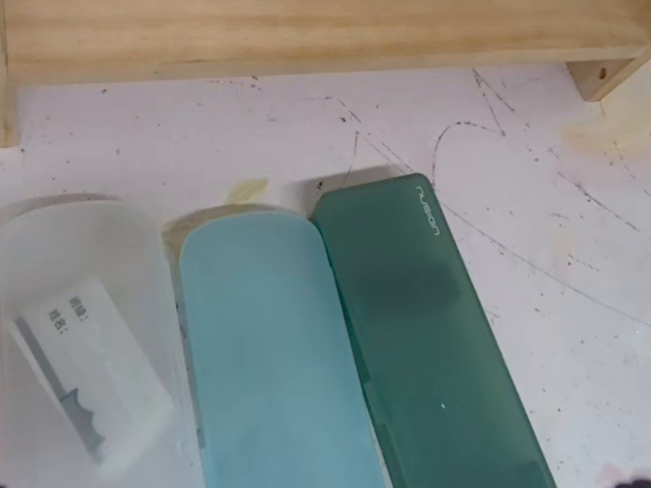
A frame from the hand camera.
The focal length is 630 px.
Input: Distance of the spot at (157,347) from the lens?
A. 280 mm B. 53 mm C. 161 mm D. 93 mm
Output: A
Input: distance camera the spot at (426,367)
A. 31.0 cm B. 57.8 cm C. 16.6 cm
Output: A
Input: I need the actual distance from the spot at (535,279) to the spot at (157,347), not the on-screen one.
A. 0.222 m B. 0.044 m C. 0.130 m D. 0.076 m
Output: A
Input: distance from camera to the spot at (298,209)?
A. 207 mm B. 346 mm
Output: B
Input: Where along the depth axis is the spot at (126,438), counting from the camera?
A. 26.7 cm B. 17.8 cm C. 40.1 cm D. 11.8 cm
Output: A
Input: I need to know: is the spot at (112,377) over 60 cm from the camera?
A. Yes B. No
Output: B
